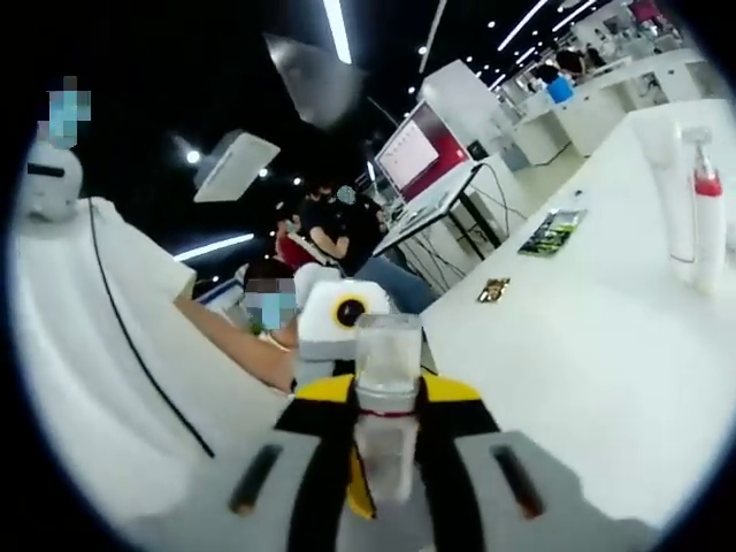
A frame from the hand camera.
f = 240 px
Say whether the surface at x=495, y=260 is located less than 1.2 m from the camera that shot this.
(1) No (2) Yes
(2)
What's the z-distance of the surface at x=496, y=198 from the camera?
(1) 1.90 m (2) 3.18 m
(1)
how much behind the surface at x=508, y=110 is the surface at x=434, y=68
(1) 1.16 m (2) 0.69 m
(2)
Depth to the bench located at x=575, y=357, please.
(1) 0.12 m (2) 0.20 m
(2)
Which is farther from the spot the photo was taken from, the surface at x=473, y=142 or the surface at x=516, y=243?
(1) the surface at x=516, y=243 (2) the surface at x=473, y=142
(2)
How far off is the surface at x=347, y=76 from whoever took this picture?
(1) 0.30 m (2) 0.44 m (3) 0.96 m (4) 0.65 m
(2)
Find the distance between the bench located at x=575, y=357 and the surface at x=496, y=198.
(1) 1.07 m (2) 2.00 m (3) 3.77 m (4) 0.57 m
(2)
